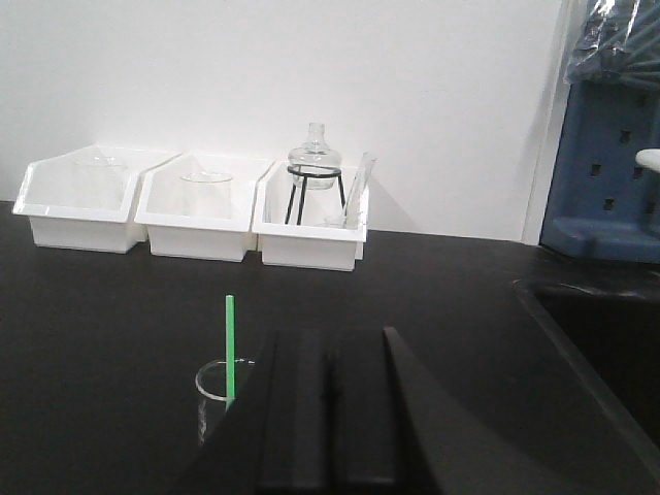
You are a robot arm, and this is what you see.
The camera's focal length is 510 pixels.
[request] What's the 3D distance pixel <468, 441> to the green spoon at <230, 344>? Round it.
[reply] around 32 centimetres
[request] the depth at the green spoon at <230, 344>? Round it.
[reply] around 37 centimetres
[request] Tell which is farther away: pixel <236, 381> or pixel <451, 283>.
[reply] pixel <451, 283>
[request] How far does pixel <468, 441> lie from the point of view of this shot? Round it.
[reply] around 7 centimetres
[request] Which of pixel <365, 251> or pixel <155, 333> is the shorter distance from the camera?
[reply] pixel <155, 333>
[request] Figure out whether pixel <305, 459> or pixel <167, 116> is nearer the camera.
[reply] pixel <305, 459>
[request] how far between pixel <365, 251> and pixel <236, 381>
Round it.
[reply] around 44 centimetres
